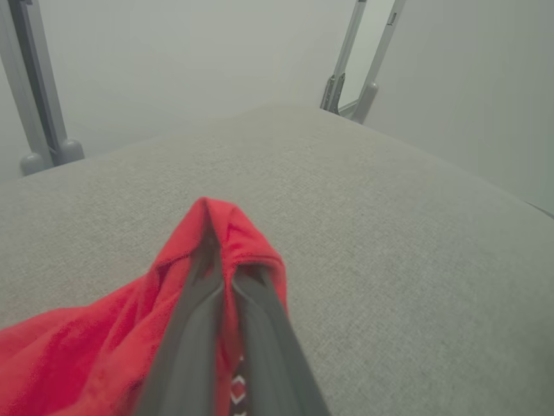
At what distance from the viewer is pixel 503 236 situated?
0.356 meters

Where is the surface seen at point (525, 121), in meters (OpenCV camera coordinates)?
(0.642, -0.225, 0.891)

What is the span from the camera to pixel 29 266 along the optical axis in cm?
19.9

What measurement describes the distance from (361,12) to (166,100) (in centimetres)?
78.8

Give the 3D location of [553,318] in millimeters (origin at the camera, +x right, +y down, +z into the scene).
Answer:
(229, 92, 281)

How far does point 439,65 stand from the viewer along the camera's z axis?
987mm

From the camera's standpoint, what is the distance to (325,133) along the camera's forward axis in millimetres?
478

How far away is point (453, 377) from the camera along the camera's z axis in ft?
0.706

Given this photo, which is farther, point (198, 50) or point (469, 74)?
point (469, 74)

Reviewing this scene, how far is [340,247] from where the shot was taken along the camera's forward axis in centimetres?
28.1

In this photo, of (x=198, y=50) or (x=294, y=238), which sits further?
(x=198, y=50)

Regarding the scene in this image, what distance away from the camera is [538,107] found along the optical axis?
2.827 feet

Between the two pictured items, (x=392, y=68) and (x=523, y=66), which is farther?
(x=392, y=68)

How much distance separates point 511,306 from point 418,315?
0.312ft

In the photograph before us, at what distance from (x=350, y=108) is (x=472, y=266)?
111.0 centimetres

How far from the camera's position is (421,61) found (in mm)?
1016

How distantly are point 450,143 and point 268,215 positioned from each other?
93.6 cm

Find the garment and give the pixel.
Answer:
[232,239]
